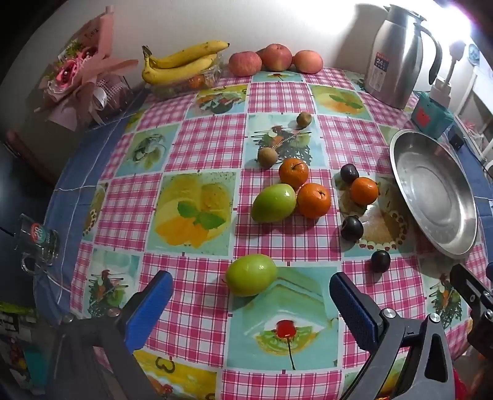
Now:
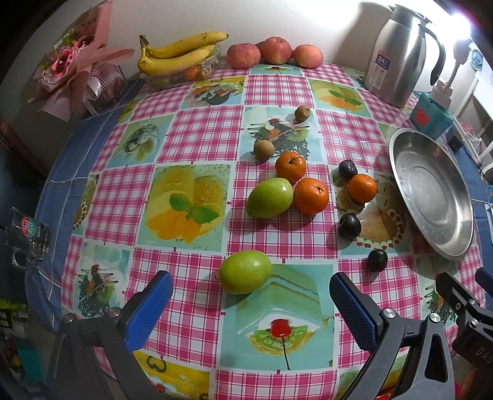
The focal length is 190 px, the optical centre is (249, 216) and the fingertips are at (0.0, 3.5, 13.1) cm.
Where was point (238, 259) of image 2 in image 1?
[244, 263]
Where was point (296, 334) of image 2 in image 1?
[301, 335]
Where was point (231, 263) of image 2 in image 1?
[237, 266]
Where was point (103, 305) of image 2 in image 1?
[111, 307]
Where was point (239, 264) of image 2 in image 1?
[245, 267]
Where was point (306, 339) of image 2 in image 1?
[311, 339]
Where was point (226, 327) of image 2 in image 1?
[232, 328]
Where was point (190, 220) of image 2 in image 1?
[198, 226]
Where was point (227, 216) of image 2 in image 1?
[233, 222]
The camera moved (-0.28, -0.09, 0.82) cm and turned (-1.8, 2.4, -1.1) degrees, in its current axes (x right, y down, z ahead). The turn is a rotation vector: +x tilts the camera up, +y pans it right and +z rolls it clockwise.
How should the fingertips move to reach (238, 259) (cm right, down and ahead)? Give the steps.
Match in image 1: (244, 263)
Lens distortion: small
Without the rotation = (244, 263) rotated by (1.8, -2.4, 1.1) degrees = (235, 257)
Disparity in x = 235 - 238 = -3 px, too small to triangulate
Estimated depth ≈ 16.4 cm
Right of the camera = (x - centre x) · depth / focal length = (238 - 249) · 16.4 / 190 = -0.9 cm
Down from the camera = (y - centre y) · depth / focal length = (259 - 216) · 16.4 / 190 = 3.7 cm
Offset = (right, down, depth) - fingertips = (-0.9, 3.7, 16.4) - (0.0, 3.5, 13.1) = (-0.9, 0.2, 3.3) cm
If I closed now, would that point be between the fingertips? no
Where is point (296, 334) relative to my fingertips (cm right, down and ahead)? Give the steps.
Match in image 1: (301, 335)
Lens distortion: too large to triangulate
Estimated depth ≈ 15.8 cm
Right of the camera ≈ 4.6 cm
Down from the camera ≈ 11.8 cm
Offset = (right, down, depth) - fingertips = (4.6, 11.8, 15.8) - (0.0, 3.5, 13.1) = (4.6, 8.3, 2.7) cm
If I closed now, would that point be between the fingertips? no
